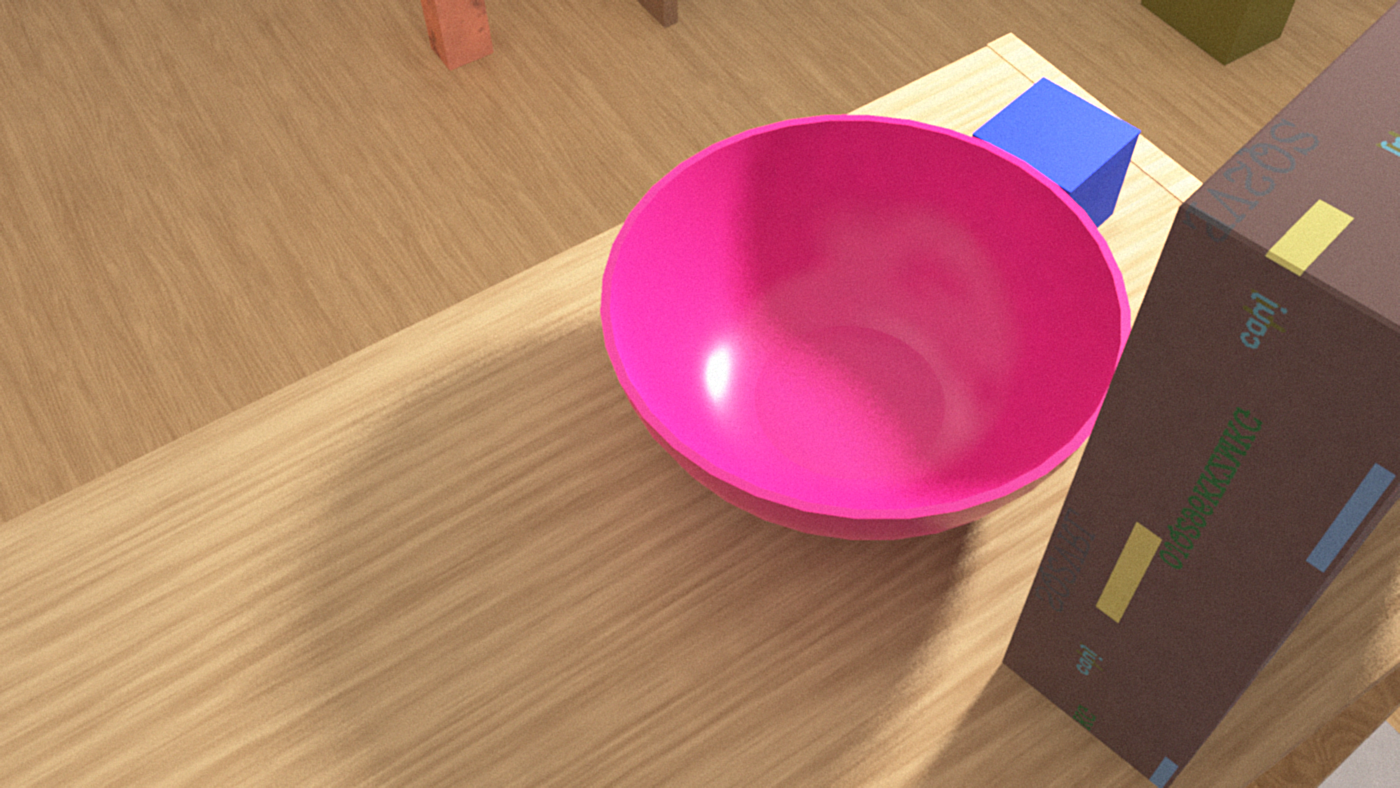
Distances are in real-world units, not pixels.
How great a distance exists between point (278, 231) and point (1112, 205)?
2.035 m

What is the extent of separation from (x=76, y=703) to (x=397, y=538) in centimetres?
10.5

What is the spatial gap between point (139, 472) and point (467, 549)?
11.8 centimetres

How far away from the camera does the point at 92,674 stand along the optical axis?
1.319 ft

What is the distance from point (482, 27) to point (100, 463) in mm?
1073

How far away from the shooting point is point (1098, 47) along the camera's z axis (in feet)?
8.449

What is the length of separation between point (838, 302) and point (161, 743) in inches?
10.36

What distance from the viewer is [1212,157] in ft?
7.843

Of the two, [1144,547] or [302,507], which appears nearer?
[1144,547]

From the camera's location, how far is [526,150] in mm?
2429

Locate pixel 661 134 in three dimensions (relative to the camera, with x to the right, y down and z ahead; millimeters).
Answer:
(-71, -479, 2449)

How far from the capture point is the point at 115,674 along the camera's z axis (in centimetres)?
40.2

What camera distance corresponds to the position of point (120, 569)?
424 millimetres

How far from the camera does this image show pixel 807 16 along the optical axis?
2.645m

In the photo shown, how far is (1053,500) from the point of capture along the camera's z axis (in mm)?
433

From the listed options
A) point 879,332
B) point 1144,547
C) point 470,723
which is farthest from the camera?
point 879,332

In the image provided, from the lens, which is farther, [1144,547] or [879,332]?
[879,332]

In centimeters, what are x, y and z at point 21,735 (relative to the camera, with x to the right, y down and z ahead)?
(-20.0, 10.1, 39.1)

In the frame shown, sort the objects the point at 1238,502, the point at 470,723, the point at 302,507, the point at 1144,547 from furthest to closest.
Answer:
the point at 302,507, the point at 470,723, the point at 1144,547, the point at 1238,502

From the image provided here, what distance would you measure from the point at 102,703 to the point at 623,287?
202 mm

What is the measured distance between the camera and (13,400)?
2107 mm

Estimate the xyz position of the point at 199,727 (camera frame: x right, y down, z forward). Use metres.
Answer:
(-0.148, 0.098, 0.392)
